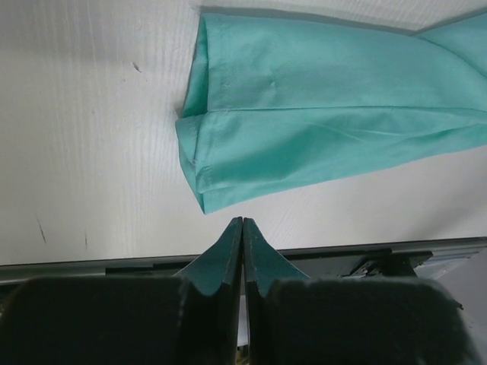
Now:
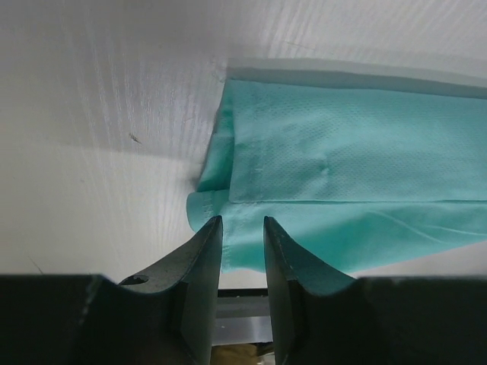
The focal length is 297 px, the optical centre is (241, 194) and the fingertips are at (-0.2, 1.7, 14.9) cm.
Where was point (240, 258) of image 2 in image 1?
[220, 173]
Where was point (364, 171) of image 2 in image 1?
[299, 82]
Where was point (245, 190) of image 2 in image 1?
[218, 102]
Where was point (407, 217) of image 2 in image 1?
[337, 124]
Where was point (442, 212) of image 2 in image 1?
[359, 118]
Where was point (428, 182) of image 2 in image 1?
[343, 89]
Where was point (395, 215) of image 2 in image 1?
[329, 124]
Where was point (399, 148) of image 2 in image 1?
[320, 63]
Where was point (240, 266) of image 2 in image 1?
[219, 182]
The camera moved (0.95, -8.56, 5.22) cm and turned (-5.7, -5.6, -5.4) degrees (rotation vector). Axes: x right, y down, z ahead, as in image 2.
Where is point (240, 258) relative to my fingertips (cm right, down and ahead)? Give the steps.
Same point in image 1: (220, 173)
Lens distortion: small
Without the rotation = (220, 173) rotated by (5.7, 5.6, 5.4) degrees = (252, 143)
Parallax in y = 143 - 258 = -115 px
Pixels from centre = 143 - 194 = -51 px
Depth = (focal length × move down - pixels from centre × move ahead) / parallax = (297 × (-8.56) - (-51) × 5.22) / (-115) = (-2542.32 - (-266.22)) / (-115) = -2276.1 / (-115) = 19.8 cm
Right of the camera = (x - centre x) × depth / focal length = (240 - 241) × 19.8 / 297 = -0.1 cm
Down from the camera = (y - centre y) × depth / focal length = (258 - 194) × 19.8 / 297 = 4.3 cm
Offset = (right, down, depth) - fingertips = (-0.1, 4.3, 19.8) - (-0.2, 1.7, 14.9) = (0.1, 2.6, 4.9) cm
Would closing now pinch that exact spot? no
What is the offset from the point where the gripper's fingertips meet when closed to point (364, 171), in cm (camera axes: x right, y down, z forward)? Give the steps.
Same point in image 1: (299, 82)
Lens distortion: small
Without the rotation = (299, 82) rotated by (5.7, 5.6, 5.4) degrees = (346, 51)
Parallax in y = 51 - 171 = -120 px
Pixels from centre = 51 - 194 = -143 px
Depth = (focal length × move down - pixels from centre × move ahead) / parallax = (297 × (-8.56) - (-143) × 5.22) / (-120) = (-2542.32 - (-746.46)) / (-120) = -1795.86 / (-120) = 15.0 cm
Right of the camera = (x - centre x) × depth / focal length = (364 - 241) × 15.0 / 297 = 6.2 cm
Down from the camera = (y - centre y) × depth / focal length = (171 - 194) × 15.0 / 297 = -1.2 cm
Offset = (right, down, depth) - fingertips = (6.2, -1.2, 15.0) - (-0.2, 1.7, 14.9) = (6.4, -2.9, 0.1) cm
Would closing now pinch that exact spot? no
